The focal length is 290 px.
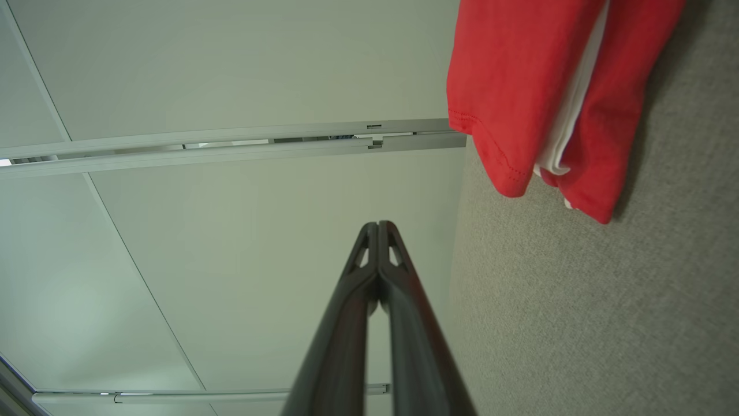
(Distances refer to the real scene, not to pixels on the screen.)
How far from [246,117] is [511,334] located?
0.637 metres

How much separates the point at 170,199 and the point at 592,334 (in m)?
0.827

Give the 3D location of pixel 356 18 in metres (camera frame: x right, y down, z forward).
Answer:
(-0.024, -0.367, 0.553)

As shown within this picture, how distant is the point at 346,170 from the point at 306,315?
1.586 ft

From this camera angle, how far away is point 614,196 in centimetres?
13.0

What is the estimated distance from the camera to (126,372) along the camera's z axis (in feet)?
3.265

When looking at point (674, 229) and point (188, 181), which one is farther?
point (188, 181)

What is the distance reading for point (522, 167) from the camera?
14.2 centimetres

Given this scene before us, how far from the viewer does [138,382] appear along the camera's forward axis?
1020 millimetres

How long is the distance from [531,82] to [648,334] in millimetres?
127

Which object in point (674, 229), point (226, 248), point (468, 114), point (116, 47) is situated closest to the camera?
point (674, 229)

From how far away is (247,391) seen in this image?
1.048 m

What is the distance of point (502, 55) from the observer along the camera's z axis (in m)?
0.142

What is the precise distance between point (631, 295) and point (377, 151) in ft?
1.827

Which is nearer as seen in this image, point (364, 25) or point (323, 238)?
point (364, 25)

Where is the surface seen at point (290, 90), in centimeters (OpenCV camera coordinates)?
(-17.0, -24.9, 61.4)

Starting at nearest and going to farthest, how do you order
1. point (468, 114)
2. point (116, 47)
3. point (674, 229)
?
point (674, 229)
point (468, 114)
point (116, 47)

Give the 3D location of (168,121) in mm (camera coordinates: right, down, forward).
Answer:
(-450, -189, 629)

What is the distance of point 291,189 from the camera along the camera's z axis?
0.693 m

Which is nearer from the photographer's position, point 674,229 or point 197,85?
point 674,229

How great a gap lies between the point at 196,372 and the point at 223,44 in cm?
107.5

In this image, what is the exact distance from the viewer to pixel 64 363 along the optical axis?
0.971m

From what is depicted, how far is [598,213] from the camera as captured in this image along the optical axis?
13.7cm
